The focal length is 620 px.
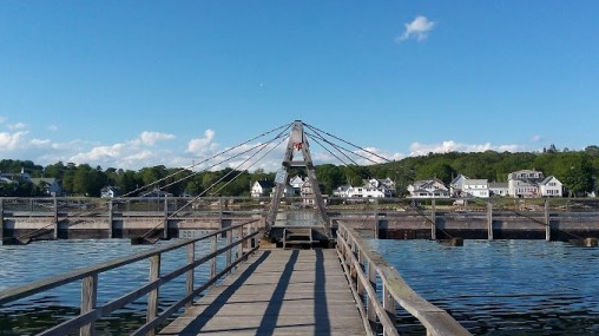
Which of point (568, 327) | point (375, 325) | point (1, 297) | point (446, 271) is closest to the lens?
point (1, 297)

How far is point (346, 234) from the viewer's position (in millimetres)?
14557

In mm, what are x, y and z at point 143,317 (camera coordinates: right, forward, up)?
(-4168, 16590, -3998)

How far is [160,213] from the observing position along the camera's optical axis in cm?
2487

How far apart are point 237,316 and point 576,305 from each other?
45.5ft

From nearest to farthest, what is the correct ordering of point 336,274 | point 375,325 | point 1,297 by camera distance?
point 1,297 → point 375,325 → point 336,274

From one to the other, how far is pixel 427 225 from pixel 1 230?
15.0 m

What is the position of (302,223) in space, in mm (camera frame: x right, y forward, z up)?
(105, 22188, -1978)

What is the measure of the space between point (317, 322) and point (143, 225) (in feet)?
50.7

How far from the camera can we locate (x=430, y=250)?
122 feet

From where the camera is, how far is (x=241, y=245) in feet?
58.0

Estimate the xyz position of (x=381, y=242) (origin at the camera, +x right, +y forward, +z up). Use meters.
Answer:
(6.12, 46.48, -5.56)

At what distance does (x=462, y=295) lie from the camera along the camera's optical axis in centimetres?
2018

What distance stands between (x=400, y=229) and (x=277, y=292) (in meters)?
11.7

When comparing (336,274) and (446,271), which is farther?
(446,271)

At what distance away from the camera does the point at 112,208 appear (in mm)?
22520

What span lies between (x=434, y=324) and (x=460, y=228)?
19.0 m

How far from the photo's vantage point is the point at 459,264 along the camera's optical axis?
2890cm

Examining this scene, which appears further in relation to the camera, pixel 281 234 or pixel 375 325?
pixel 281 234

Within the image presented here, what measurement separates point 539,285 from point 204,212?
13302 mm

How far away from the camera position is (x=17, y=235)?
888 inches

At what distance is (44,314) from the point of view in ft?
57.0

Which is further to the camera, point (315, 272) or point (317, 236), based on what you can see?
point (317, 236)
